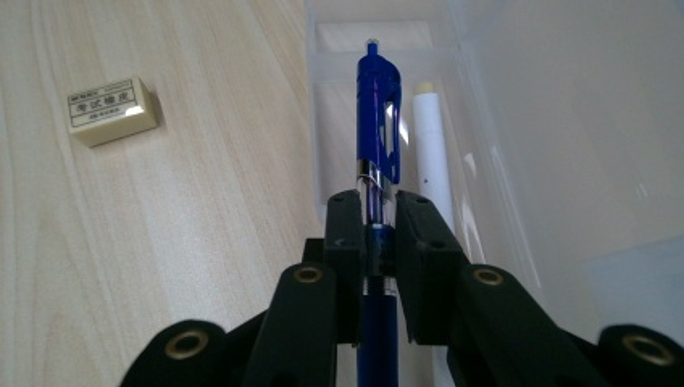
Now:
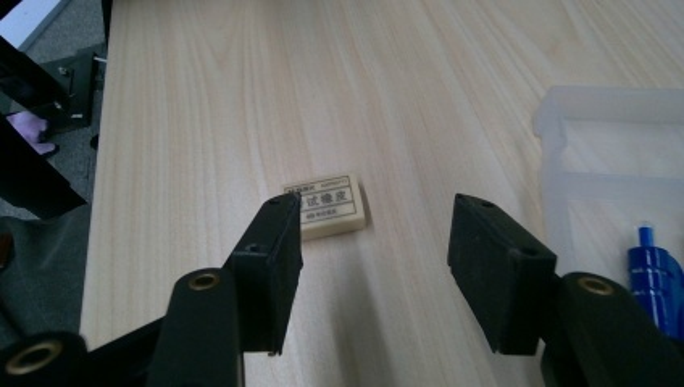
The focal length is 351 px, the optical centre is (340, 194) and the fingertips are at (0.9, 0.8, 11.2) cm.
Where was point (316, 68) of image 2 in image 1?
out of view
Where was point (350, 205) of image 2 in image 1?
[132, 103]
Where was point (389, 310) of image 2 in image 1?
[179, 188]
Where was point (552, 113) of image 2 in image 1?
[314, 15]
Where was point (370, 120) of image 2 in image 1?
[163, 37]
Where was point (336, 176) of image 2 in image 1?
[119, 81]
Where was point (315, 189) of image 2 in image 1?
[99, 93]
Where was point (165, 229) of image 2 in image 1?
out of view
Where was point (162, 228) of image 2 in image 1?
out of view
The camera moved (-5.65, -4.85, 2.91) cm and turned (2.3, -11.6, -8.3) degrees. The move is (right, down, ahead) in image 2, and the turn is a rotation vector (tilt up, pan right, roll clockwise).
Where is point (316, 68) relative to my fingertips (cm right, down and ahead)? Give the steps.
In image 1: out of view, so can't triangulate
Estimated depth ≈ 18.9 cm
Right of the camera = (x - centre x) * depth / focal length = (316 - 340) * 18.9 / 351 = -1.3 cm
Down from the camera = (y - centre y) * depth / focal length = (68 - 194) * 18.9 / 351 = -6.8 cm
Offset = (right, down, depth) - fingertips = (-1.3, -6.8, 18.9) - (0.9, 0.8, 11.2) = (-2.2, -7.6, 7.7) cm
Between the fingers? no
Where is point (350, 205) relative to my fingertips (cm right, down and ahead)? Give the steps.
In image 1: (132, 103)
Lens distortion: small
With the camera's turn undone = (132, 103) rotated by (-2.3, 11.6, 8.3) degrees = (232, 104)
Disparity in x = 232 - 350 = -118 px
Pixels from centre = 232 - 340 = -108 px
Depth = (focal length * move right - pixels from centre * move ahead) / disparity = (351 * (-5.65) - (-108) * 2.91) / (-118) = (-1983.15 - (-314.28)) / (-118) = -1668.87 / (-118) = 14.1 cm
Right of the camera = (x - centre x) * depth / focal length = (350 - 340) * 14.1 / 351 = 0.4 cm
Down from the camera = (y - centre y) * depth / focal length = (205 - 194) * 14.1 / 351 = 0.4 cm
Offset = (right, down, depth) - fingertips = (0.4, 0.4, 14.1) - (0.9, 0.8, 11.2) = (-0.5, -0.4, 2.9) cm
Between the fingers? no
